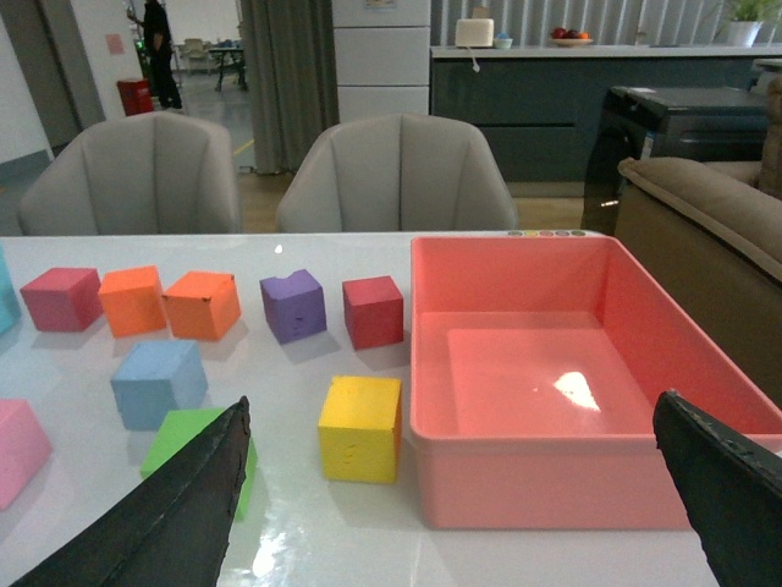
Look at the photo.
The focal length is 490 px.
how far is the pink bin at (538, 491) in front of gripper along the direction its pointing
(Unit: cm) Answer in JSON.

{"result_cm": 15}

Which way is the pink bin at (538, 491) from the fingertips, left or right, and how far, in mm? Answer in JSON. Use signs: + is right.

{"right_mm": 92}

